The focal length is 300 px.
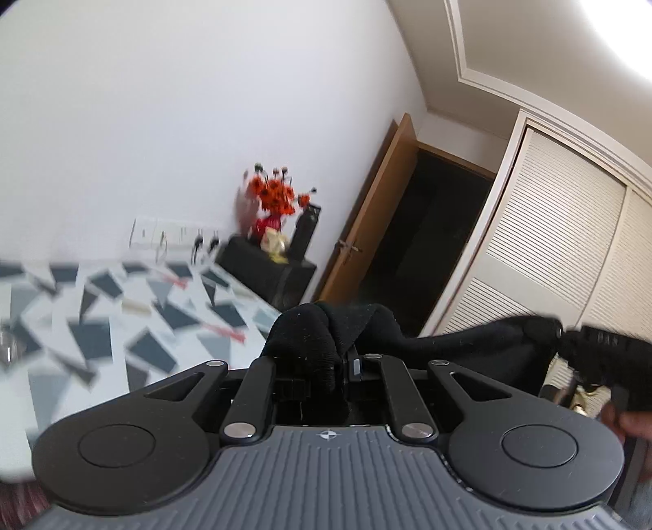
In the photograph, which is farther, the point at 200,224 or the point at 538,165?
the point at 538,165

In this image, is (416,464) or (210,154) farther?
(210,154)

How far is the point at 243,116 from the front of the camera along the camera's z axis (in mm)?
1014

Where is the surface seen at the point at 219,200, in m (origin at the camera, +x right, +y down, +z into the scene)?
(-0.430, -0.283, 1.127)

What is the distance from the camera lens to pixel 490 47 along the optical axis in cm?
131.7

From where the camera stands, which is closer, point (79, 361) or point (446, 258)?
point (79, 361)

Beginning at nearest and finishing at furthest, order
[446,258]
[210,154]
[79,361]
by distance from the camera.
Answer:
1. [79,361]
2. [210,154]
3. [446,258]

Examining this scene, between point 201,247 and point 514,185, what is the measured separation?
1982 mm

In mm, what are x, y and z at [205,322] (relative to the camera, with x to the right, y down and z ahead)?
(-342, 140, 795)

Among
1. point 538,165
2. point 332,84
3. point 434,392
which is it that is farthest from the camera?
point 538,165

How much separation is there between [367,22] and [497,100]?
3.818 feet

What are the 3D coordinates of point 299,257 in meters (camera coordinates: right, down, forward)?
(-0.128, -0.067, 1.352)

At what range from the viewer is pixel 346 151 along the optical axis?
177.5 cm

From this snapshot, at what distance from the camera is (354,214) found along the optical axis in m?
2.335

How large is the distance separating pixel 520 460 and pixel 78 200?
3.178 ft

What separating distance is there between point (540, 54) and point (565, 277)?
4.845ft

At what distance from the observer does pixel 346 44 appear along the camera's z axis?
4.035ft

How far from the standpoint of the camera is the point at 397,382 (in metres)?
0.083

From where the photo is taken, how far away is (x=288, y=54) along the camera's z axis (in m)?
1.005

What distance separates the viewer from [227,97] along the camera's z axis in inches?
35.75

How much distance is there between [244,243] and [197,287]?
1.025 ft

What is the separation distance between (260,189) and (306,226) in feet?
0.899

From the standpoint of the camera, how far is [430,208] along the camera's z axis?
9.044 feet
